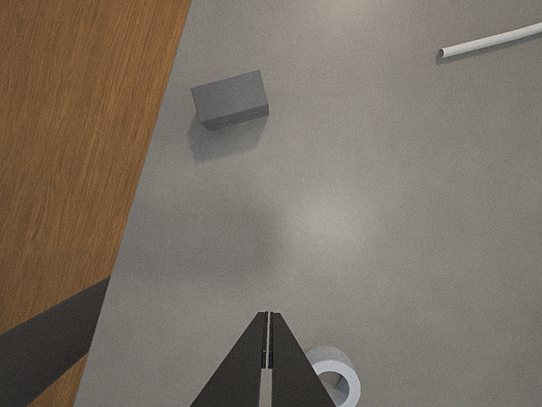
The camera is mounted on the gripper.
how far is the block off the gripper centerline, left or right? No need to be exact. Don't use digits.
Twenty-nine millimetres left.
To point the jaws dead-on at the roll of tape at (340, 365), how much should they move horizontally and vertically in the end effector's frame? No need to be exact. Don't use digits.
Fifty-six millimetres right, then eighty-one millimetres down.
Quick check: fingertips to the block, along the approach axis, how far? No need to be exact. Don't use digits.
Seventy-one millimetres.
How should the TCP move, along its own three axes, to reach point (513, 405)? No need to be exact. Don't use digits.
Two hundred fourteen millimetres right, then one hundred thirty-two millimetres down, then ninety-four millimetres forward.
